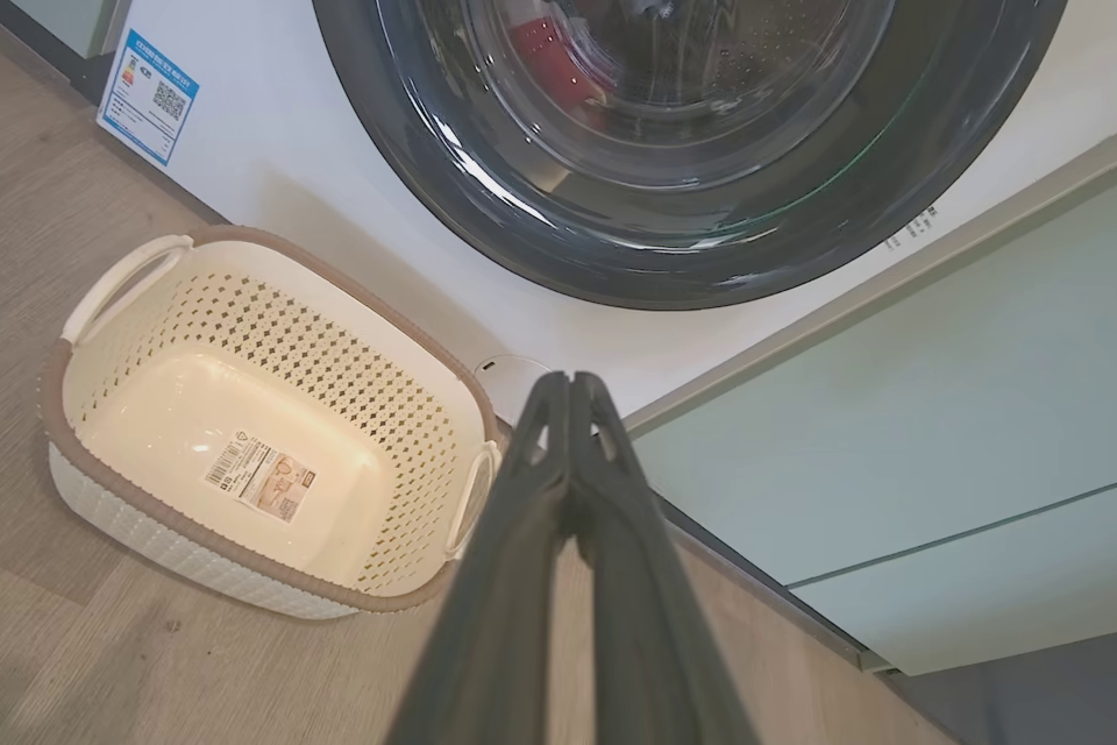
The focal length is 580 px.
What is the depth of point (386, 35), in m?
0.413
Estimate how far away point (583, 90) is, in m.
0.460
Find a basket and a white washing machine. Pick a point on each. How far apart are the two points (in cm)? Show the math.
Basket: pixel (271, 426), depth ≈ 52.6 cm
White washing machine: pixel (613, 129), depth ≈ 47.2 cm
Offset across the image ≈ 40.3 cm
Depth offset = 52.6 - 47.2 = 5.4 cm
Distance = √(offset across the image² + depth offset²) = √(40.3² + 5.4²) = 40.7 cm
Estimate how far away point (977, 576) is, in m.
0.795
